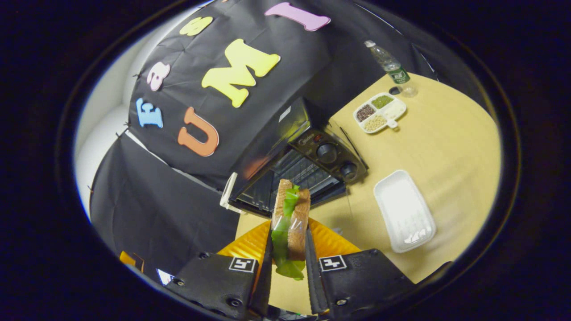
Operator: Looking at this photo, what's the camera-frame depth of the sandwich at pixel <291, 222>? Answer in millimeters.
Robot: about 114 mm
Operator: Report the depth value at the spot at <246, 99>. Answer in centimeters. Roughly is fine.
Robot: about 60 cm
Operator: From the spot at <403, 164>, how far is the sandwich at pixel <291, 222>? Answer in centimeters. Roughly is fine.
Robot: about 28 cm
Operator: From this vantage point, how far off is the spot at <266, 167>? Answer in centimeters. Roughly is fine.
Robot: about 29 cm
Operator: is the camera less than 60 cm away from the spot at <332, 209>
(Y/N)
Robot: Y
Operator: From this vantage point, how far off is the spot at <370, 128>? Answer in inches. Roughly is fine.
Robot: about 14 in
